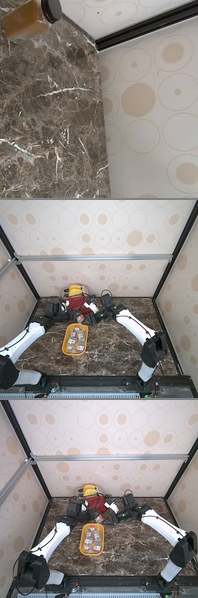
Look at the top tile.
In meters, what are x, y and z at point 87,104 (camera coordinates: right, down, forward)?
(-0.039, 0.017, 0.687)

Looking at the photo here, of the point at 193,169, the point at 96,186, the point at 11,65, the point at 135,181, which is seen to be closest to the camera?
the point at 11,65

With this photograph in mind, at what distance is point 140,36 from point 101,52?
13.6 centimetres

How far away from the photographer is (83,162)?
60.7 cm

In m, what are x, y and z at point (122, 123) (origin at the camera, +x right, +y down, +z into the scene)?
(0.070, 0.081, 0.829)

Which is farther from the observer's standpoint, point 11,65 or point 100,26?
point 100,26

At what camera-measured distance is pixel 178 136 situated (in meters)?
0.761

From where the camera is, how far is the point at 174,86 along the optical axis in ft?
2.591

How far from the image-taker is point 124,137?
0.817 meters

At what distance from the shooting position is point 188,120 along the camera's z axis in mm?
758

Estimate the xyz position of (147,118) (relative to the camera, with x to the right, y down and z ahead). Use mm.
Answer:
(143, 64, 800)

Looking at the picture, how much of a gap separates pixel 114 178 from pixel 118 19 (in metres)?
0.482

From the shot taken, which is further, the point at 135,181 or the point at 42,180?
the point at 135,181

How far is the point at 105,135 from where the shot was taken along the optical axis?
77.1 cm

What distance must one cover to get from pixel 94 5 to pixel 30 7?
34.3cm

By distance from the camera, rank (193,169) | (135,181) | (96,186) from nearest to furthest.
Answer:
(96,186), (193,169), (135,181)

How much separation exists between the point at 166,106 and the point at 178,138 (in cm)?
9.5

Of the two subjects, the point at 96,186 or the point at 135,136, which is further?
the point at 135,136

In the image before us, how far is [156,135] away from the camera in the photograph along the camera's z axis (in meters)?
0.783

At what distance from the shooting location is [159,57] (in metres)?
0.823

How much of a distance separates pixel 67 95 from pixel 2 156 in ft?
0.896

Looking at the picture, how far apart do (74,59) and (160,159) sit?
1.267 feet

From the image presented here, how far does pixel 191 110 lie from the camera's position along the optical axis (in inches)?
30.00
